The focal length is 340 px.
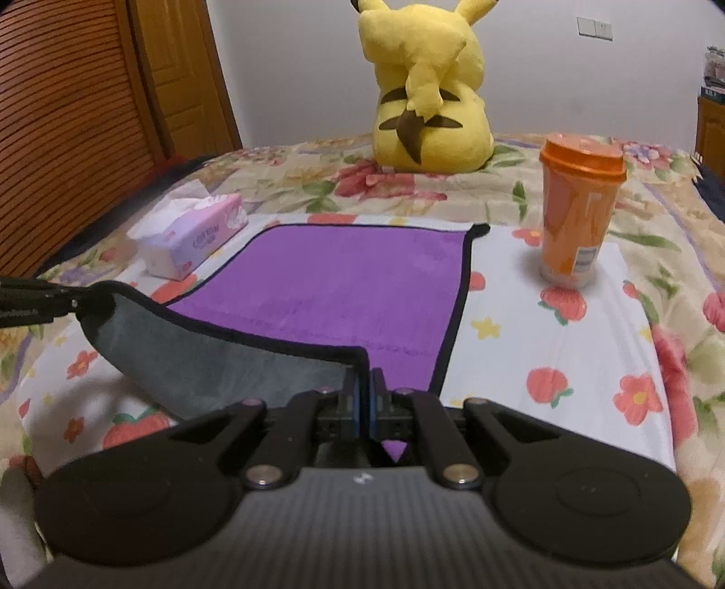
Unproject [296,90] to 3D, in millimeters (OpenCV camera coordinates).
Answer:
(-371, -1106, 1526)

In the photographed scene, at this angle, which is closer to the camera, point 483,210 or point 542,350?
point 542,350

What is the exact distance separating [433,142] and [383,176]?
11.3cm

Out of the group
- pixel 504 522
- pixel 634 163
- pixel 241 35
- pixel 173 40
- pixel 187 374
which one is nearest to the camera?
pixel 504 522

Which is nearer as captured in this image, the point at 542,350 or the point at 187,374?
the point at 187,374

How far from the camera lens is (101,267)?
0.501 metres

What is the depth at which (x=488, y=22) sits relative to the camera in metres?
1.012

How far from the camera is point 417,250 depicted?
35.7cm

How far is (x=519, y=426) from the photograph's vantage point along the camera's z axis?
0.239 feet

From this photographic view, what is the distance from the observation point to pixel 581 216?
22.9 cm

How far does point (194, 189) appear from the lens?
0.442 m

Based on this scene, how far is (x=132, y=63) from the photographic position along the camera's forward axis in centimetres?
61.6

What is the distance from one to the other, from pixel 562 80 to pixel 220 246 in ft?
5.003

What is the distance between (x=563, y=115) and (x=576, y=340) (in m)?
1.468

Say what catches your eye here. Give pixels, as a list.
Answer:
- wooden door (91, 91)

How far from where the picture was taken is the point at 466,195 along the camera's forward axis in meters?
0.508

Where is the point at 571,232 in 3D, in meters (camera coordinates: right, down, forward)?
(0.176, -0.056, 0.244)

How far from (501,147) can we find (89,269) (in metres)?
0.919
